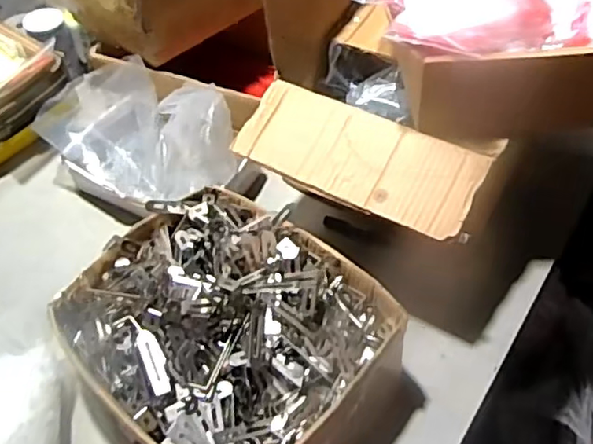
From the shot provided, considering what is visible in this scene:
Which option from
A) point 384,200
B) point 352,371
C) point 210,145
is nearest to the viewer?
point 352,371

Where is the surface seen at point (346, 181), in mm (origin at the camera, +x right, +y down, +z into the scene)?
(57, -47, 700)

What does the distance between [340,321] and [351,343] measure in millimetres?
29

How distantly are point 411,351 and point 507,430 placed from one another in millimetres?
386

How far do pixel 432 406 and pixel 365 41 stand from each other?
0.476 metres

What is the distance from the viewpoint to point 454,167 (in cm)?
67.2

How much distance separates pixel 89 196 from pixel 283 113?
1.138 feet

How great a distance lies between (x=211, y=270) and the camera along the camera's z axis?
2.141 feet

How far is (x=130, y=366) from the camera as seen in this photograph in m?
0.630

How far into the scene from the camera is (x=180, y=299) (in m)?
0.627

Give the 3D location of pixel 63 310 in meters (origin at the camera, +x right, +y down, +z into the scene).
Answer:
(-0.245, 0.094, 0.640)

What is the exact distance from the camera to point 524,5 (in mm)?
622

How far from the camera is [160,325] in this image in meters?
0.628

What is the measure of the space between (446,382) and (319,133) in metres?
0.327

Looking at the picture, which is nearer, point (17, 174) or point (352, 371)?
point (352, 371)

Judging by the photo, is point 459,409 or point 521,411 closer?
point 459,409

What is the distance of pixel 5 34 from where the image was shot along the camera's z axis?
0.968 metres

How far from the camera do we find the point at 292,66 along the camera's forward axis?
79.4 centimetres

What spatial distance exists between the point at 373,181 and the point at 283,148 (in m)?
0.119

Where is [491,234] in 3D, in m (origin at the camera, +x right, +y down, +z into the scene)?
(0.307, 0.020, 0.960)

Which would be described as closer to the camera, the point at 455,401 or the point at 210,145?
the point at 455,401

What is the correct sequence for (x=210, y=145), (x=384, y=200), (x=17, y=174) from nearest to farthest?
(x=384, y=200), (x=210, y=145), (x=17, y=174)

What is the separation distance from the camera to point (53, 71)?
36.72 inches
